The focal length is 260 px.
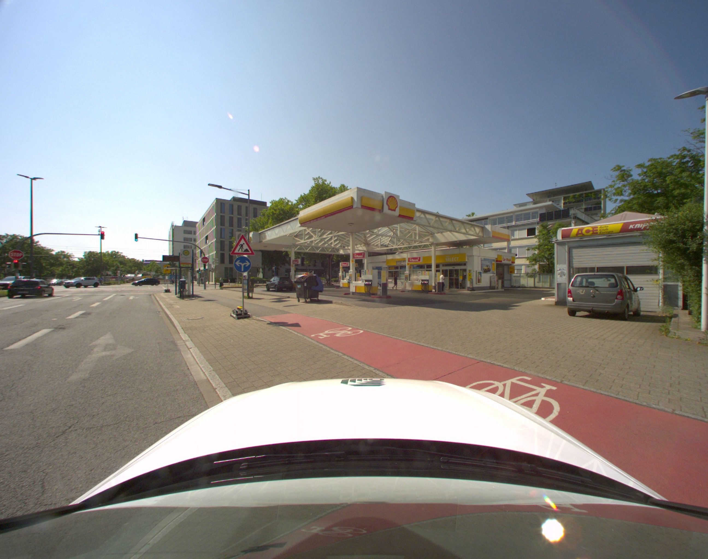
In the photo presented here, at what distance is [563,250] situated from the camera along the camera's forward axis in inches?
539

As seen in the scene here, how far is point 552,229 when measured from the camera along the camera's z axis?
33213 mm

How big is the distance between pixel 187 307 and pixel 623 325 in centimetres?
1752

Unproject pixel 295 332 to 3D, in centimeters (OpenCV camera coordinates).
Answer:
(-170, 144, 716)

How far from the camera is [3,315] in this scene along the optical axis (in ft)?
36.6

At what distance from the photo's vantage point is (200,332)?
7.57m

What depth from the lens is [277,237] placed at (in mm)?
23632

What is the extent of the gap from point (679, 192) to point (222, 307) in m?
41.4

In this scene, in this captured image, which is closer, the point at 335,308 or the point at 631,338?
the point at 631,338

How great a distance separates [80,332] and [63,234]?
3042 centimetres

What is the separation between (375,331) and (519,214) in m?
45.7

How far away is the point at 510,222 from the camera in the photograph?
42.6m

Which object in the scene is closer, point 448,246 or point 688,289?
point 688,289

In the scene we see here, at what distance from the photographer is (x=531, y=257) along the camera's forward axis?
34154mm

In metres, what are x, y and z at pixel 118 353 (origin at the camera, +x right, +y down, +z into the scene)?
(-4.95, 1.55, 5.47)

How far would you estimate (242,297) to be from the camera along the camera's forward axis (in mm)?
18979

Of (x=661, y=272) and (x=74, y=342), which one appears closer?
(x=74, y=342)

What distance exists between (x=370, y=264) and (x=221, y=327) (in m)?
29.7

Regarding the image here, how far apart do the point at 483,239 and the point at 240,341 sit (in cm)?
2482

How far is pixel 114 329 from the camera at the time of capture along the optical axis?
8.12 meters

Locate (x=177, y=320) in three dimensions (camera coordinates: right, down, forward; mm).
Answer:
(-6384, 1492, 9348)

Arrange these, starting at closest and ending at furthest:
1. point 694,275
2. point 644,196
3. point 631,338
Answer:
point 631,338 → point 694,275 → point 644,196

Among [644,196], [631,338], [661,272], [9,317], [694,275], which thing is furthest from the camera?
[644,196]
